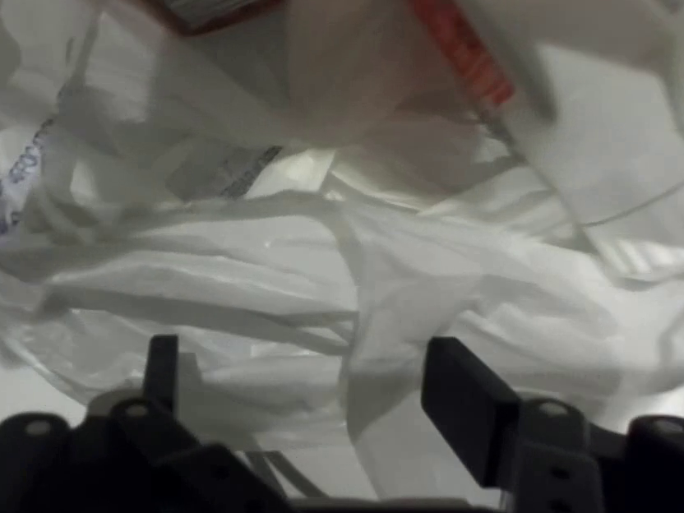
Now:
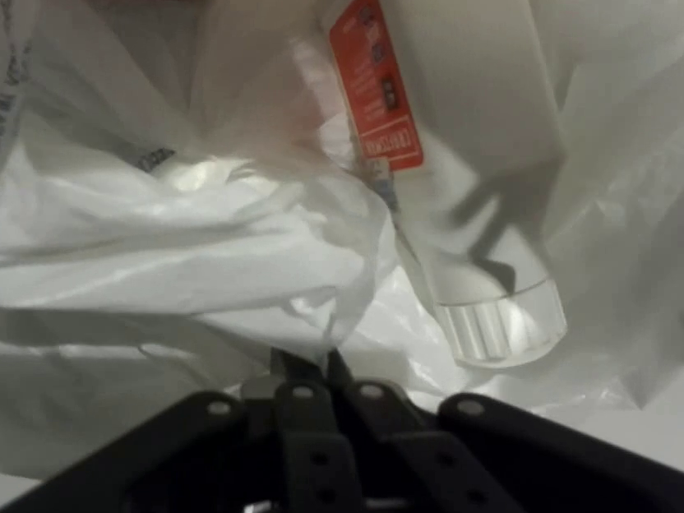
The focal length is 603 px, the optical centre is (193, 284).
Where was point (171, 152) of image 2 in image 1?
[280, 148]
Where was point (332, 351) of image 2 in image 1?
on the gripper
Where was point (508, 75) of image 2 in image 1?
out of view
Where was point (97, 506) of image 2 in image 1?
on the gripper
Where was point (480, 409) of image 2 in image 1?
on the gripper
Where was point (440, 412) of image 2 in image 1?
on the gripper
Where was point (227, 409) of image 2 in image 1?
on the gripper
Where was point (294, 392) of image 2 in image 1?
on the gripper
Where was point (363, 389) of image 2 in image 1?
on the gripper
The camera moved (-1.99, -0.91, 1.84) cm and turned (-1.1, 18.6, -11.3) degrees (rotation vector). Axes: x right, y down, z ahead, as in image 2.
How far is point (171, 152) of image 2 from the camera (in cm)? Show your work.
In image 1: (280, 148)
Lens distortion: small
Corrected for the turn = (280, 148) rotated by (1.1, -18.6, 11.3) degrees = (110, 136)
Disparity in x = 110 - 171 = -61 px
Pixels from centre = 110 - 193 = -83 px
Depth = (focal length * move right - pixels from centre * move ahead) / disparity = (603 * (-1.99) - (-83) * 1.84) / (-61) = (-1199.97 - (-152.72)) / (-61) = -1047.25 / (-61) = 17.2 cm
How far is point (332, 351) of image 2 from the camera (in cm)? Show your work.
In image 1: it moves with the camera, so can't triangulate
Depth by eye ≈ 14.8 cm
